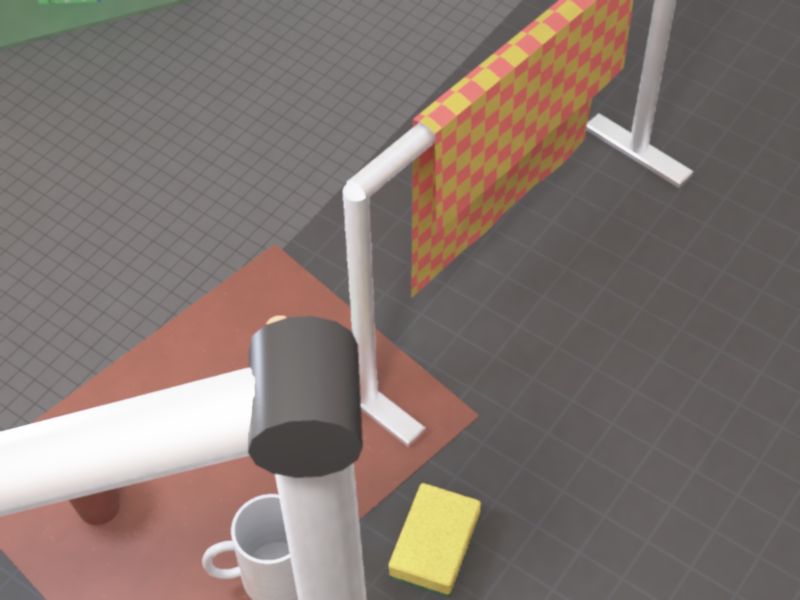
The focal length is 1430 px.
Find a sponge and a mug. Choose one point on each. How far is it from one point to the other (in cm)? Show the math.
Sponge: at (434, 540), depth ≈ 158.0 cm
Mug: at (260, 543), depth ≈ 159.8 cm
Offset in the image plane ≈ 19.4 cm
Depth offset = 159.8 - 158.0 = 1.8 cm
Straight-line distance = √(offset in the image plane² + depth offset²) = √(19.4² + 1.8²) = 19.5 cm
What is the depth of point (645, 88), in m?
1.837
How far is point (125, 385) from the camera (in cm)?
173.9
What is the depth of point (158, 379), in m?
1.744
